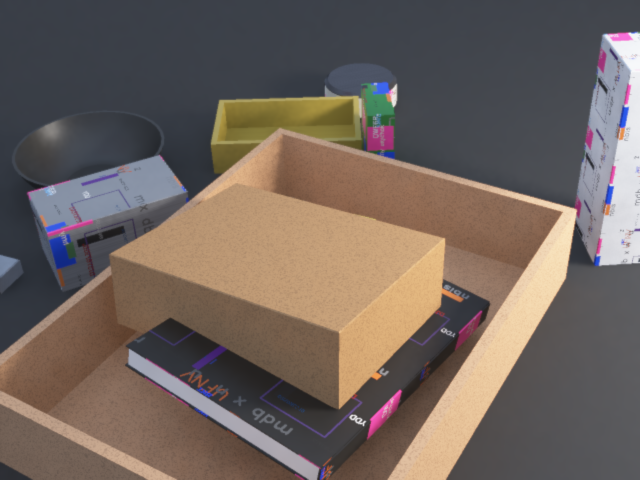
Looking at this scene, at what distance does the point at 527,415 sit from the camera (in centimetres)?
67.9

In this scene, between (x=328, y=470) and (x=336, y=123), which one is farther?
(x=336, y=123)

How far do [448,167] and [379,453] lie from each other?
39.9cm

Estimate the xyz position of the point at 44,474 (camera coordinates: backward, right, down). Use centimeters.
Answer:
(-63.1, -19.3, 16.4)

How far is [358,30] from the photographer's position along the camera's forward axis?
1.256 metres

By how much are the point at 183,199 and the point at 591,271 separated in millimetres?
376

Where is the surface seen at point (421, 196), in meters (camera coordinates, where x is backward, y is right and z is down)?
(-0.832, 0.094, -0.040)

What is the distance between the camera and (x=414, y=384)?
2.116 ft

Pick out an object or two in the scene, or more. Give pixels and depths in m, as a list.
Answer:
- bowl (85, 146): 0.994 m

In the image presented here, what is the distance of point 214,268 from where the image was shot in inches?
25.36

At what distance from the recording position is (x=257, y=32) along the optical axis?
4.141 ft

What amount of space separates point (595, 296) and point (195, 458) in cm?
37.2

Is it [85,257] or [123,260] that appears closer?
[123,260]

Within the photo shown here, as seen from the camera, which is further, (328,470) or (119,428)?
(119,428)

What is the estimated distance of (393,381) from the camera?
0.631m

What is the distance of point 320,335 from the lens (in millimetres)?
579

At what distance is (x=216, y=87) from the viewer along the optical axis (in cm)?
113.1

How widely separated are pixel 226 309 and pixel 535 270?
0.246 meters
